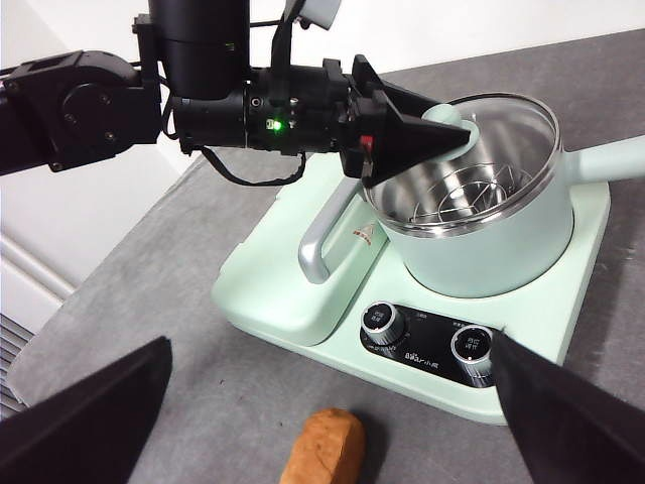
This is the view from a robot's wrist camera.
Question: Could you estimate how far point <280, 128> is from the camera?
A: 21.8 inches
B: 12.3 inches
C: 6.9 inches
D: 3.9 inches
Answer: B

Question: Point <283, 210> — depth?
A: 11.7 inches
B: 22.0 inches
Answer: B

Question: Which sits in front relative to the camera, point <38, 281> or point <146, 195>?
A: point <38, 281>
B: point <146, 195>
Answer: A

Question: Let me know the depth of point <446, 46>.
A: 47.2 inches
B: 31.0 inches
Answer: B

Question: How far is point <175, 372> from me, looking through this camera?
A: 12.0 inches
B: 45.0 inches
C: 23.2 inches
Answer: C

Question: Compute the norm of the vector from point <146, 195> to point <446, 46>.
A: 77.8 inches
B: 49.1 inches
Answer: B

